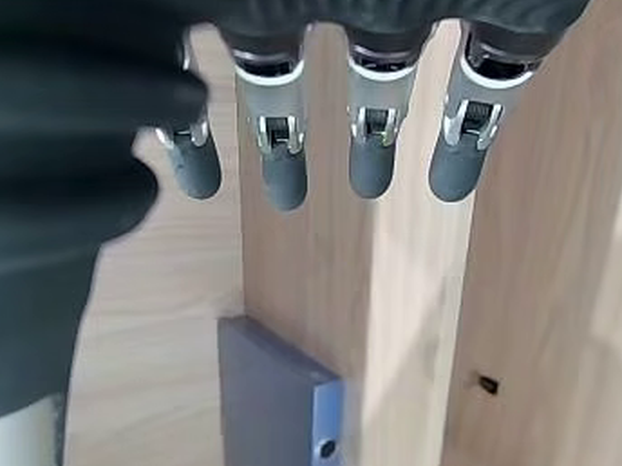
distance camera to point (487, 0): 90mm.
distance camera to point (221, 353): 713mm.
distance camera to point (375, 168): 192mm.
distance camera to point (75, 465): 623mm.
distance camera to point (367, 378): 529mm.
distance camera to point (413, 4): 86mm.
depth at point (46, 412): 61mm.
